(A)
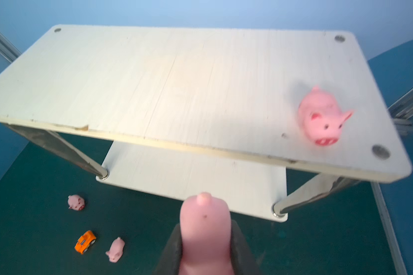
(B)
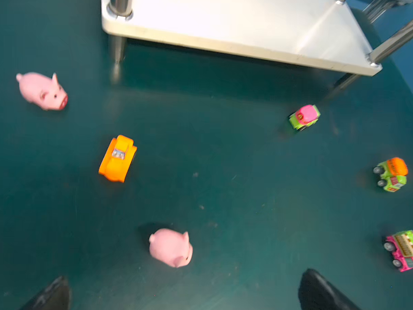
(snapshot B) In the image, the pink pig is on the left.
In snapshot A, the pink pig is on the right.
